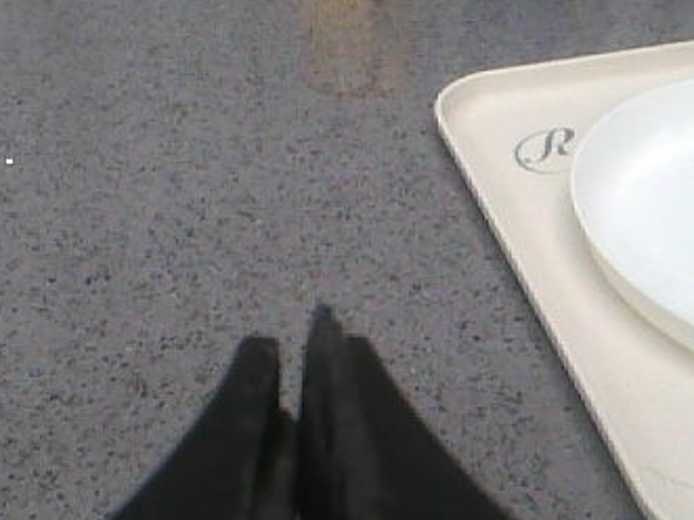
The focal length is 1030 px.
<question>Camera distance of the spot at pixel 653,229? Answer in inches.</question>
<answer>About 15.3 inches.</answer>
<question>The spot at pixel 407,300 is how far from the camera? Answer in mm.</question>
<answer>About 367 millimeters.</answer>
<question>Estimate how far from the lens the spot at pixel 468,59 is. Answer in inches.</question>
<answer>About 20.0 inches.</answer>
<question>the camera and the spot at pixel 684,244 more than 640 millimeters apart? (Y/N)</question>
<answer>N.</answer>
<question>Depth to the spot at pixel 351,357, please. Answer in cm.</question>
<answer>About 10.9 centimeters.</answer>
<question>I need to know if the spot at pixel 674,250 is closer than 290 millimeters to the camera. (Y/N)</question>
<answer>N.</answer>
